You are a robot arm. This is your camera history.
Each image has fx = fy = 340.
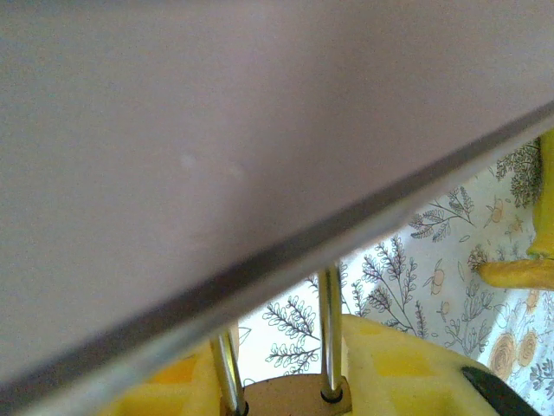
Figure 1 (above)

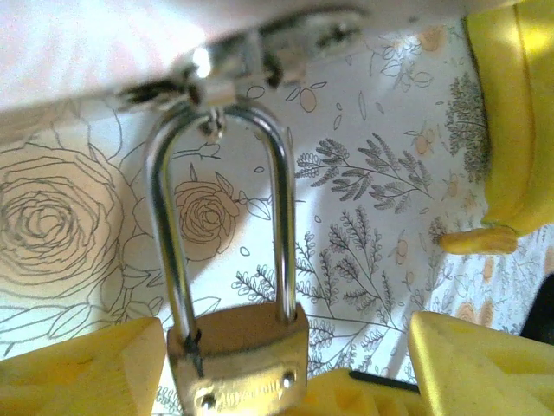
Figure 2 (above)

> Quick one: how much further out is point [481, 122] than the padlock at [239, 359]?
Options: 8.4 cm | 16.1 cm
16.1 cm
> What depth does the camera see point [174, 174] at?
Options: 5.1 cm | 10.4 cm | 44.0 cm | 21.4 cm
10.4 cm
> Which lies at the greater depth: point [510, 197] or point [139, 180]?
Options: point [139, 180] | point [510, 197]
point [510, 197]
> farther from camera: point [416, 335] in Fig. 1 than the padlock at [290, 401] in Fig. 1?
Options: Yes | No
Yes
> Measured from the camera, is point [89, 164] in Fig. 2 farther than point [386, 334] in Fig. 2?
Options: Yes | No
No
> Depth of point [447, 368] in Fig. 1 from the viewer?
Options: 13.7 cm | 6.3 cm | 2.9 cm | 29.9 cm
6.3 cm
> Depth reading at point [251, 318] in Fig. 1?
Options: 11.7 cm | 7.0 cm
11.7 cm
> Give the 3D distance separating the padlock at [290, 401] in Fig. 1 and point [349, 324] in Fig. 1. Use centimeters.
2.3 cm
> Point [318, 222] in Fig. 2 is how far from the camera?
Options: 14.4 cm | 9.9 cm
14.4 cm
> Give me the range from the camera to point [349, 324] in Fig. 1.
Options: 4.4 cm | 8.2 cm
8.2 cm
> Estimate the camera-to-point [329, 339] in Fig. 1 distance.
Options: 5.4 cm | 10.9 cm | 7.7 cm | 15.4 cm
7.7 cm
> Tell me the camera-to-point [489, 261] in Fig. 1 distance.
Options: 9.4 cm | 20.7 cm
20.7 cm
